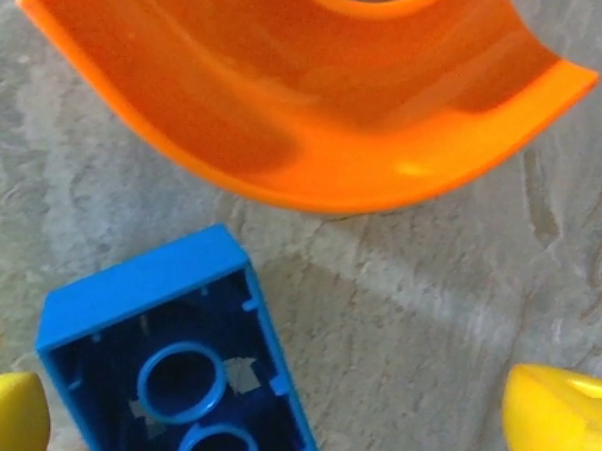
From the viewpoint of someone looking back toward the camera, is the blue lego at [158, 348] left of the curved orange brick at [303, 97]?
no
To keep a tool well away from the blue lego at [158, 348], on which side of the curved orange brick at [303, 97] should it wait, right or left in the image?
right
